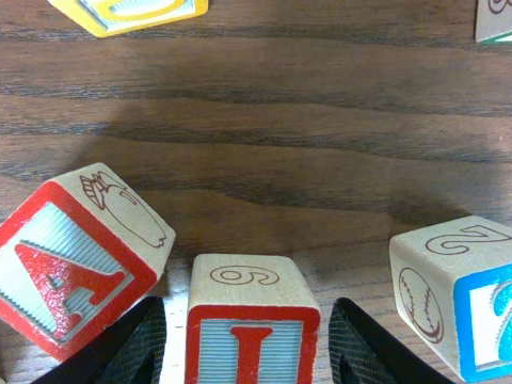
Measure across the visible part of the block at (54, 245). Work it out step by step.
Actual span ≈ 2.9 cm
Edge pixels: (18, 208), (121, 313)
Span in the image = √((121 - 18)² + (313 - 208)²) = 147 px
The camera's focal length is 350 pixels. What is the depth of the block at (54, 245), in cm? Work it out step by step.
Distance from the camera = focal length × actual span / span in the image = 350 × 2.9 / 147 = 6.9 cm
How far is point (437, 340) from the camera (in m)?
0.089
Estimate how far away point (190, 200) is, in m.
0.099
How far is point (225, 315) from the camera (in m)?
0.075
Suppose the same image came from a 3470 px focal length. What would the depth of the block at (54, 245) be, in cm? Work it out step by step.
Distance from the camera = focal length × actual span / span in the image = 3470 × 2.9 / 147 = 68.5 cm
